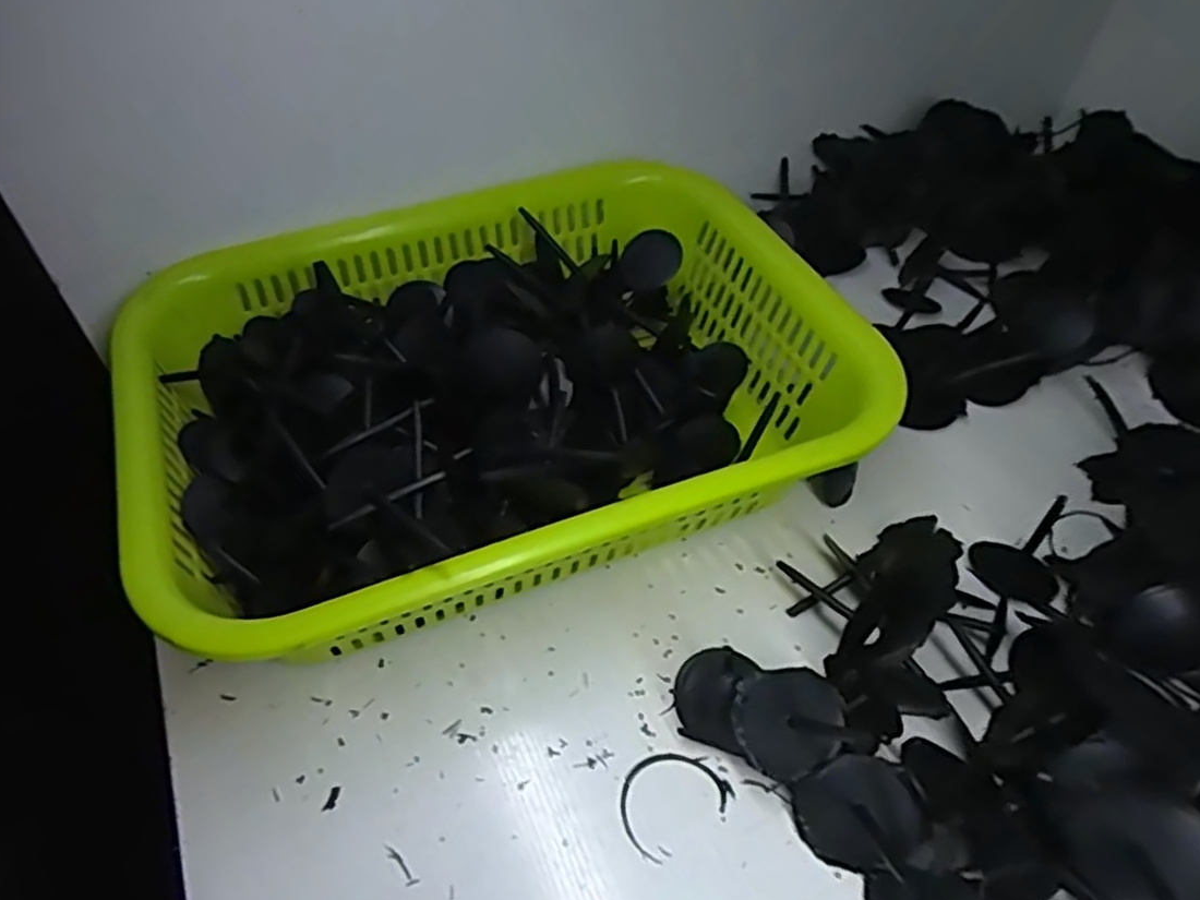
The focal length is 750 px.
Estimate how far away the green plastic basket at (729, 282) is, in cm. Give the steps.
Endpoints: (118, 542), (901, 362)
Actual span ≈ 43.9 cm
Apparent span = √((901 − 118)² + (542 − 362)²) = 803 px
Distance from the camera = focal length × actual span ÷ apparent span = 750 × 43.9 ÷ 803 = 41.0 cm
